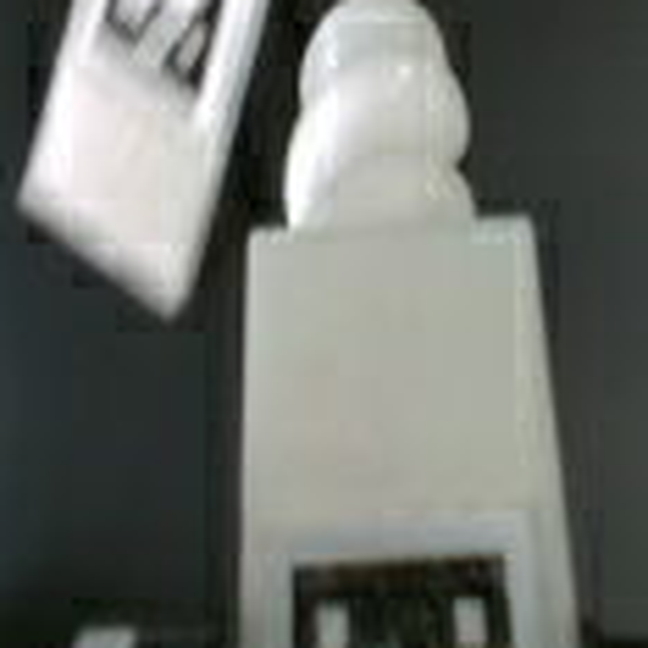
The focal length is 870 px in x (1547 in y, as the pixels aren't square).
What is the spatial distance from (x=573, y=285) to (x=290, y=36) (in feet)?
0.238

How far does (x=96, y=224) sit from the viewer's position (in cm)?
16.8

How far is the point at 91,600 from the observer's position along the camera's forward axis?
0.652 feet

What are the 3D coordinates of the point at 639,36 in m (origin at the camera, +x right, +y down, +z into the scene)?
(0.073, -0.038, 0.199)

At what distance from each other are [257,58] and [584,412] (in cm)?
8.8

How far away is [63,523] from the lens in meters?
0.198

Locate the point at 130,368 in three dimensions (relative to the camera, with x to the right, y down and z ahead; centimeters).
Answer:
(-4.3, 0.5, 19.6)

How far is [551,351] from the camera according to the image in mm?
202

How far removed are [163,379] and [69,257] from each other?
1.01 inches

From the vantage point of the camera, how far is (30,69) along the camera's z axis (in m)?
0.193

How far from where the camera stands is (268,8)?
0.640 feet

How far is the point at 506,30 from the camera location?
19.8 cm

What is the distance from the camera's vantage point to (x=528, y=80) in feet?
0.650

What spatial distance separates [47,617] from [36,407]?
0.087 ft

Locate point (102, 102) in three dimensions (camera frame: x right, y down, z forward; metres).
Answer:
(-0.042, -0.024, 0.166)

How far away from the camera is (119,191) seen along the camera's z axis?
6.61 inches

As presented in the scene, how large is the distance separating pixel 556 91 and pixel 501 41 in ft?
0.047

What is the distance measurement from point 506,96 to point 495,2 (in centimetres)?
1.2
